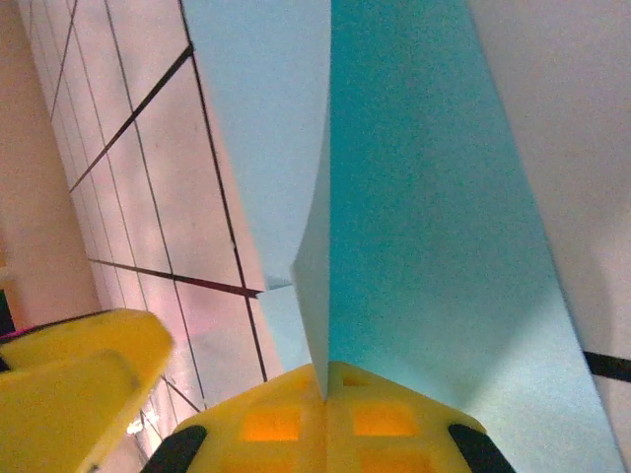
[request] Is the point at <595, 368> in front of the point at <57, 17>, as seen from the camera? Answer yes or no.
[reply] yes
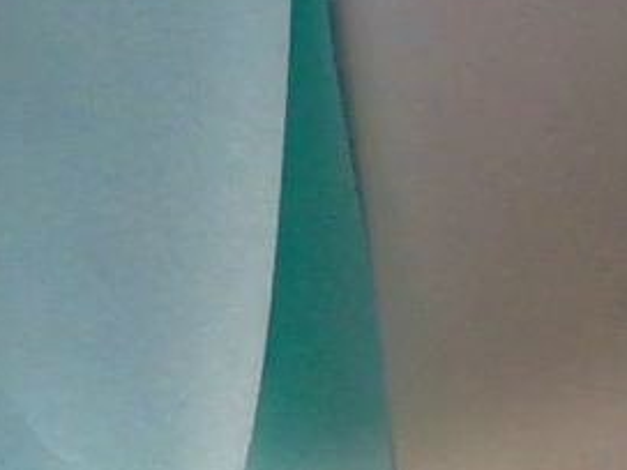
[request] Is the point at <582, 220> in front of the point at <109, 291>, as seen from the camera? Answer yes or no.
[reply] yes
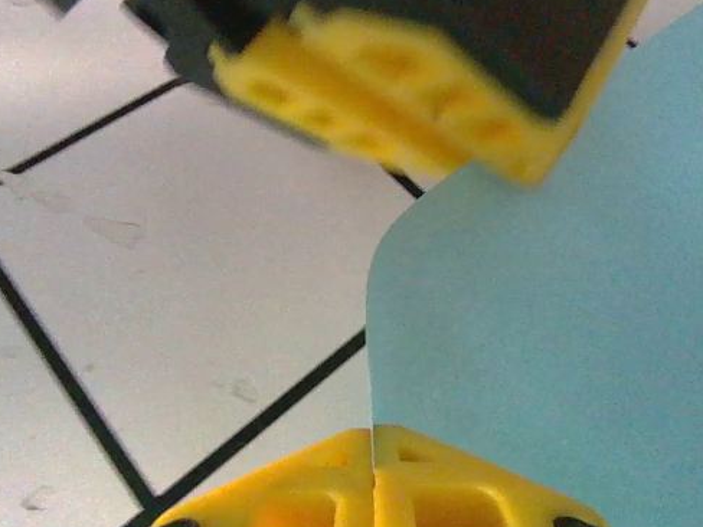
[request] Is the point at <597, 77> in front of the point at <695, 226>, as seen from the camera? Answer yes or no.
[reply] yes
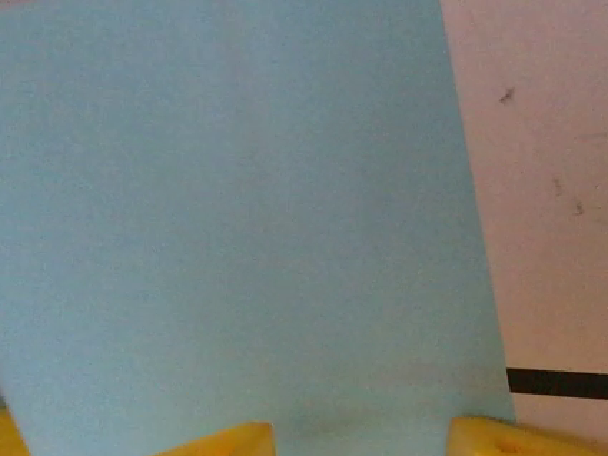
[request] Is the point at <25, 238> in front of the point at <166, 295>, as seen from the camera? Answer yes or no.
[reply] no
